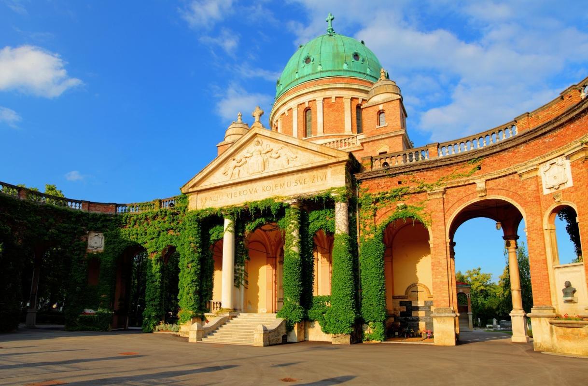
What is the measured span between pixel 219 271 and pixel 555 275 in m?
21.3

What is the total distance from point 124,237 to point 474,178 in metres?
22.5

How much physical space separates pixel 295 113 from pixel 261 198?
12.7 m

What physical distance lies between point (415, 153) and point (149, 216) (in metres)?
17.9

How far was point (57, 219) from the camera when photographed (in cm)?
2906

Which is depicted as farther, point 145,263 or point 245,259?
point 145,263

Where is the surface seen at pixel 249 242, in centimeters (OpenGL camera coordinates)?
(-310, -350, -3105)

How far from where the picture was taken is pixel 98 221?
30375mm

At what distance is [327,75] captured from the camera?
1372 inches

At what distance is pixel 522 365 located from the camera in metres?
12.4

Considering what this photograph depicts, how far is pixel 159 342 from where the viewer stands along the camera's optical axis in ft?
67.0

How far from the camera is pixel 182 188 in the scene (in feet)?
90.0

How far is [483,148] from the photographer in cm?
1997

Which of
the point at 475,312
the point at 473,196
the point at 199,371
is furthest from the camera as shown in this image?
the point at 475,312

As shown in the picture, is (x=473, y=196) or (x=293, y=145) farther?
(x=293, y=145)

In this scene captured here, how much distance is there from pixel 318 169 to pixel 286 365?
12.3 metres

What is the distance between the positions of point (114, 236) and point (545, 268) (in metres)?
25.6

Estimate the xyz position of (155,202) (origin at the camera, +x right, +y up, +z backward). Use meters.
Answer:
(-9.47, -0.68, -30.22)

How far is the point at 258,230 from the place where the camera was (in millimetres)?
30328

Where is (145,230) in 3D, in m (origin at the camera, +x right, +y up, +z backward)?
(-10.01, -2.52, -29.86)

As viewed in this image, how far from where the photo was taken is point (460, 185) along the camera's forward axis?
2041 centimetres

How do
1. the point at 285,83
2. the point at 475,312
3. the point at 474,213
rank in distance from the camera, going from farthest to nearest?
the point at 475,312
the point at 285,83
the point at 474,213

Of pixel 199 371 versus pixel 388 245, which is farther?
pixel 388 245
